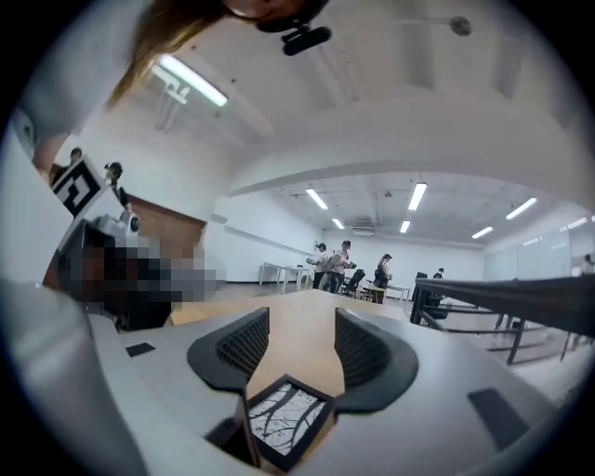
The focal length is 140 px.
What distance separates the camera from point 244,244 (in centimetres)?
387.5

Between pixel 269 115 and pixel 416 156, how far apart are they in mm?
2490

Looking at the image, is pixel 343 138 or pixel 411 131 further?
pixel 343 138

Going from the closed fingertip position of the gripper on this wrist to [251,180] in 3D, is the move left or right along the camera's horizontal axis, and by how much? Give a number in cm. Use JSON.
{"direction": "left", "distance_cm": 98.7}

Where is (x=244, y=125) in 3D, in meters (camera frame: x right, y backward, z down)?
(-1.118, -2.236, -2.256)

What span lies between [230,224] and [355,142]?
324.4 centimetres

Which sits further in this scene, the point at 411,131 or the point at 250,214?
the point at 250,214

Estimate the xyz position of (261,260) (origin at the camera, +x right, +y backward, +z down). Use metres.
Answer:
(-1.248, -4.420, 0.715)

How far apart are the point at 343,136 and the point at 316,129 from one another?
1.973 ft

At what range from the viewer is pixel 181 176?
2350 millimetres

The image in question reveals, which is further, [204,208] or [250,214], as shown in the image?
[250,214]

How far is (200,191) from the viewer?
2.712m

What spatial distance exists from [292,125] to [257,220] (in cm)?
269.5

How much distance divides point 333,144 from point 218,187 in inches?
108.87

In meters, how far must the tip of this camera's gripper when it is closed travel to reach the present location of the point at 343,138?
2.305

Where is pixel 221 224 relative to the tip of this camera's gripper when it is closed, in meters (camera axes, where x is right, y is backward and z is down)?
(-1.952, -3.125, -0.405)

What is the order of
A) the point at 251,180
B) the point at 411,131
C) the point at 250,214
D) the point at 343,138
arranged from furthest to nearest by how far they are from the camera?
the point at 250,214 > the point at 251,180 > the point at 343,138 > the point at 411,131

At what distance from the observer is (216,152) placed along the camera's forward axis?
285.3 centimetres

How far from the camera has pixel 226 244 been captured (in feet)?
11.144

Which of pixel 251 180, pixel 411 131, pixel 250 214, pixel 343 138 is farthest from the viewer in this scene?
pixel 250 214

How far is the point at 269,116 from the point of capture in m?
2.110

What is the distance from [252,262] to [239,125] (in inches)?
139.82

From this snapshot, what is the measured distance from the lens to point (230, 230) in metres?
3.441

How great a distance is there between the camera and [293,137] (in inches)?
91.16

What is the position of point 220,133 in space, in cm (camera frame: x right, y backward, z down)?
(-174.0, -241.2, -230.4)

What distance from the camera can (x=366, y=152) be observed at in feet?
4.941
